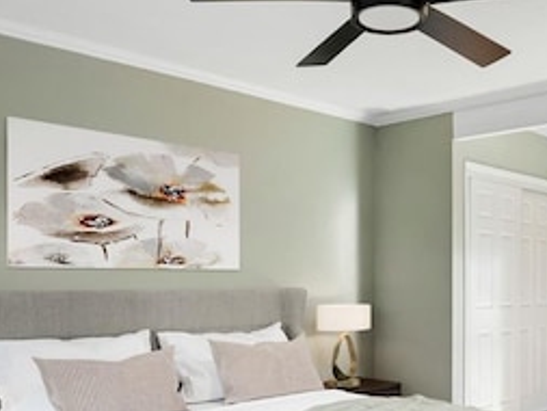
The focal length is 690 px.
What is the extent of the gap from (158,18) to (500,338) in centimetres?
355

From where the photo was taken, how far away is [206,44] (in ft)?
13.3

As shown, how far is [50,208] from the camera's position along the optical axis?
3977 mm

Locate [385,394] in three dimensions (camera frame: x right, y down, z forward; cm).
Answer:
(78, 131, 464)

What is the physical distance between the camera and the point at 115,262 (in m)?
4.15

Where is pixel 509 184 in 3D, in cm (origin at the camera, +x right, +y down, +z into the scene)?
(197, -17, 562)

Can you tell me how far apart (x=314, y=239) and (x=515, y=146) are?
6.31ft

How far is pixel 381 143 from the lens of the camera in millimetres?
5588

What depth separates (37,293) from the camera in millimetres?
3811

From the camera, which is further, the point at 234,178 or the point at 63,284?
the point at 234,178

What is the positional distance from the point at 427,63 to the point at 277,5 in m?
1.16

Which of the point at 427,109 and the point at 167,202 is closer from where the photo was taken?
the point at 167,202

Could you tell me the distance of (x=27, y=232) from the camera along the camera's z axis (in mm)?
3888

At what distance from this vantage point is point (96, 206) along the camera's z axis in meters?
4.12

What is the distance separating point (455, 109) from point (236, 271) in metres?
1.98

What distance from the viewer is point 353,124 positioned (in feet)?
18.0

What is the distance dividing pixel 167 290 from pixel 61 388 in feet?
3.75

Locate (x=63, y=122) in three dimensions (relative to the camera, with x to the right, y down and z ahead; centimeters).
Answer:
(-112, -43, 407)

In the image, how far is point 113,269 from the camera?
4.15 m

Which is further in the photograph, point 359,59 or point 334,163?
point 334,163

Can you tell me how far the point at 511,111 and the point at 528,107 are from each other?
5.1 inches
